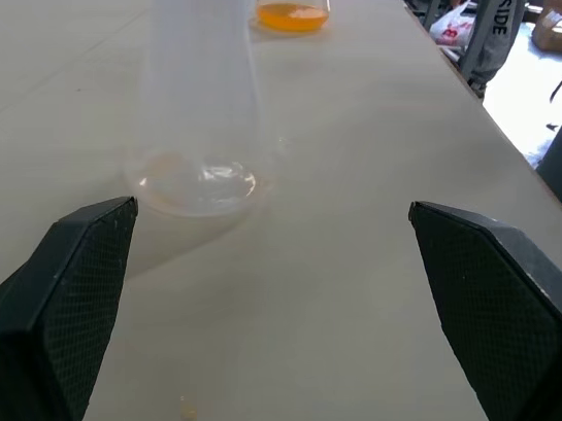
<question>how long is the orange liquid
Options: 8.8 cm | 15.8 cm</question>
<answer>8.8 cm</answer>
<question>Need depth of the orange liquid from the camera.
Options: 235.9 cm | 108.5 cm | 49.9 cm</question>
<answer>49.9 cm</answer>
